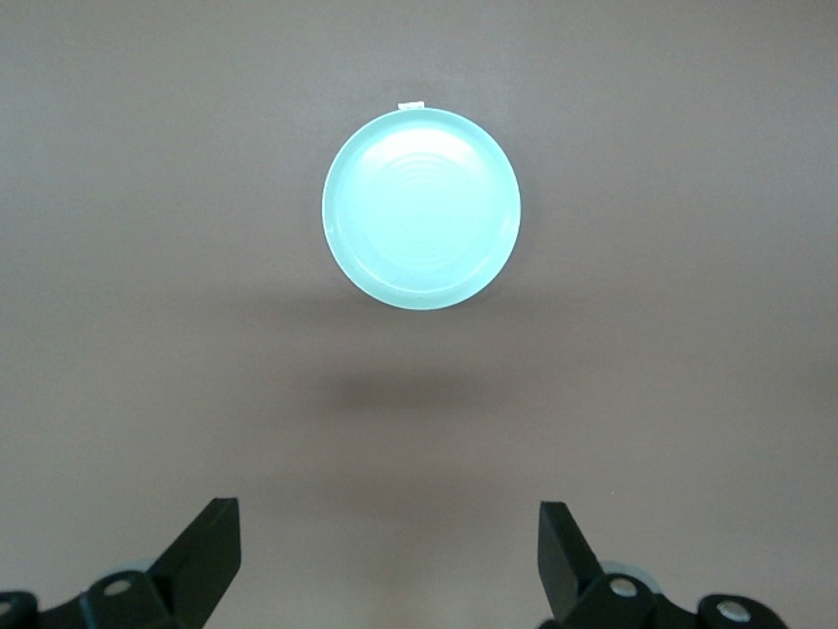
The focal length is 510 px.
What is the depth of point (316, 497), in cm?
55.9
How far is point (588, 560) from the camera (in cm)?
11.6
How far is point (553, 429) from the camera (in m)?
0.55
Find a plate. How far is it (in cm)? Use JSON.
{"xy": [420, 193], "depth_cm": 48.2}
